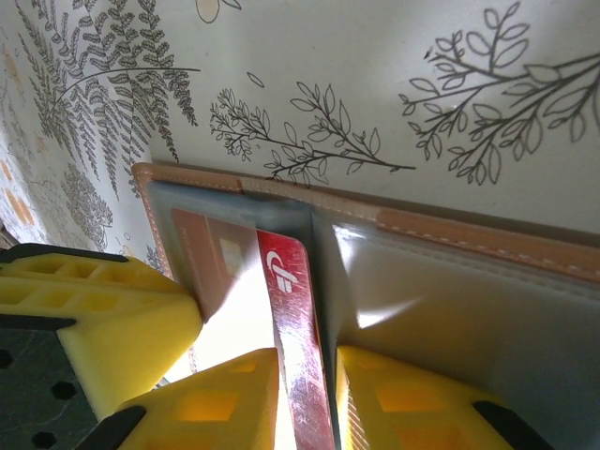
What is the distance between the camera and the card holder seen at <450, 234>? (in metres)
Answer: about 0.066 m
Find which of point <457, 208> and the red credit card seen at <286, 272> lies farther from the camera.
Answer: the red credit card seen at <286, 272>
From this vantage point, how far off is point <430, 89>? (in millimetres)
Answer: about 60 mm
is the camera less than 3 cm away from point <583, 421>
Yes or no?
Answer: no
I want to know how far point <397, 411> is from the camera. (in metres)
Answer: about 0.064 m
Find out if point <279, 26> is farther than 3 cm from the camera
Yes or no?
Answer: yes
